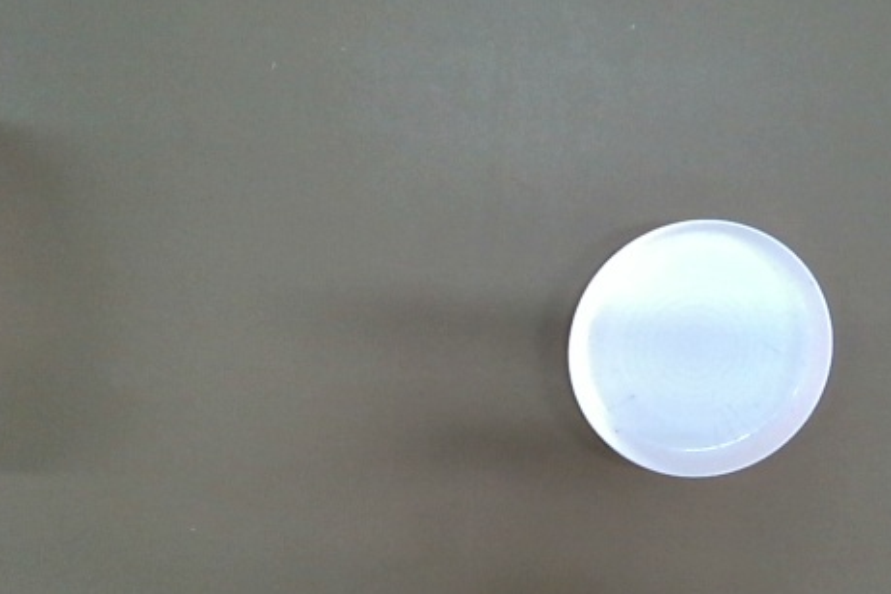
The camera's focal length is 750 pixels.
Question: With the gripper opened to 40 centimetres, will the pale pink plate fit between the fingers?
Answer: Yep.

Question: What's the depth of the pale pink plate in this frame? Measure in cm. A rough figure will do. Tell me briefly.
Answer: The pale pink plate appears at a camera distance of 54 centimetres.

